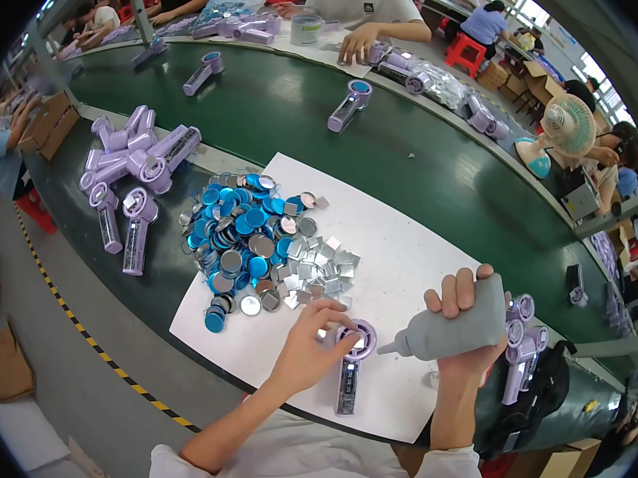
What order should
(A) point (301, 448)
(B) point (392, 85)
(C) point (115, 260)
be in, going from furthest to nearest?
(B) point (392, 85), (C) point (115, 260), (A) point (301, 448)

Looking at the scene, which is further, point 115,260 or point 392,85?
point 392,85

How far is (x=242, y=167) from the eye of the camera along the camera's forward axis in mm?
427

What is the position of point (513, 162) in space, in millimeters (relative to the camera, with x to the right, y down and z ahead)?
(575, -238, 530)

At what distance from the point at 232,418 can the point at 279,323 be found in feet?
0.536

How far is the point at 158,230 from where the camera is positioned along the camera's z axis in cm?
38.0

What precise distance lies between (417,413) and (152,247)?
0.561 metres

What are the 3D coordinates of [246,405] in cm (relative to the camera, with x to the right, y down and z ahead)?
(-9.2, 20.3, 24.0)

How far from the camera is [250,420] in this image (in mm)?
229

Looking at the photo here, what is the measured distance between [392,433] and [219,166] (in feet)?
1.896

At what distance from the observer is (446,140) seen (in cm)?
52.8

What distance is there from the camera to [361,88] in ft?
1.545

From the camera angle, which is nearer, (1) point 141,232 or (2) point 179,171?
(1) point 141,232

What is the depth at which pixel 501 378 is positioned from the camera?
0.347 m

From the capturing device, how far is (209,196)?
376 millimetres

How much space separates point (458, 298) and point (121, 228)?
1.824 feet

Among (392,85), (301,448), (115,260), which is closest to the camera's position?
(301,448)

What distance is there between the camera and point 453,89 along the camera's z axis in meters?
0.553

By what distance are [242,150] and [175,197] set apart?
1.794ft

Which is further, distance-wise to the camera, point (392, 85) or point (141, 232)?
point (392, 85)

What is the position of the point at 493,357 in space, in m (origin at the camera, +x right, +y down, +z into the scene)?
(0.171, 0.115, 0.172)

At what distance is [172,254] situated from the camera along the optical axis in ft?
1.205

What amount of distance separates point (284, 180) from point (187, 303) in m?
0.267
